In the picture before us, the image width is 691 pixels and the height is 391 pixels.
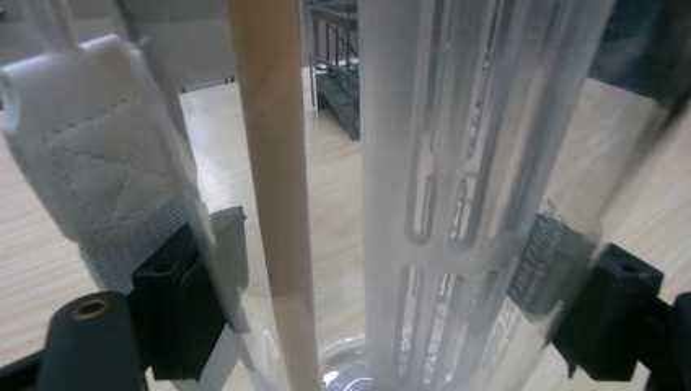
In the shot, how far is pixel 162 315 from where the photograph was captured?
0.07 m

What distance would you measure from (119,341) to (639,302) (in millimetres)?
90

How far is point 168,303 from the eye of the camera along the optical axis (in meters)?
0.07

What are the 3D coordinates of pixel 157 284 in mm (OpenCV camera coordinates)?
(-35, 16, 65)

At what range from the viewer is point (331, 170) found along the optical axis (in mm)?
299

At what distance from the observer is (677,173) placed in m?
0.31

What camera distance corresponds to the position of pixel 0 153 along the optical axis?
31.9 cm

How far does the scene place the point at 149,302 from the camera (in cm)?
6.6

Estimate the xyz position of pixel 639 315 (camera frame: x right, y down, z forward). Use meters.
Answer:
(0.055, 0.022, 0.066)

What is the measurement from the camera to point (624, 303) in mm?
65

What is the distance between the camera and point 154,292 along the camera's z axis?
65 mm

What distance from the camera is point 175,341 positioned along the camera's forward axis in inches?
2.66

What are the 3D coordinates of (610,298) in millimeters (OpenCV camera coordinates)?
(49, 19, 65)
